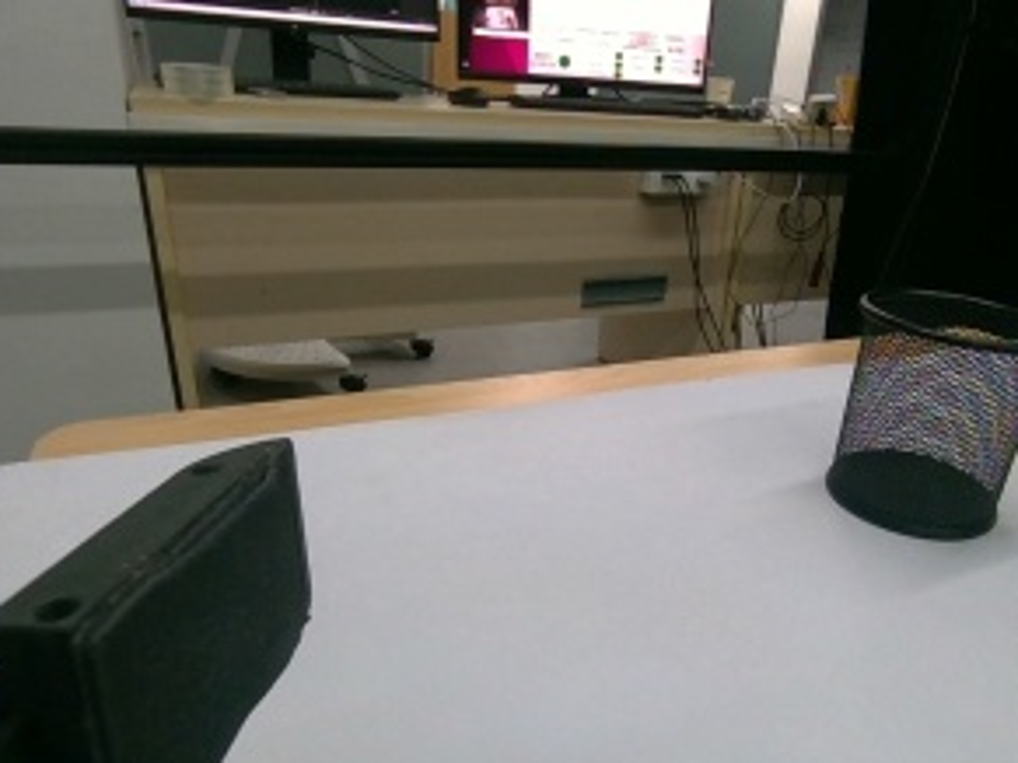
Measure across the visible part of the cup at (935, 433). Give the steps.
True span ≈ 12.5 cm
Endpoints: (910, 535), (969, 297)
Span in pixels = sqrt((969 - 910)^2 + (535 - 297)^2) = 245 px
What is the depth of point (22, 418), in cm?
125.2
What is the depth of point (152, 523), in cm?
7.0
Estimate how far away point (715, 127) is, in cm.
159.5
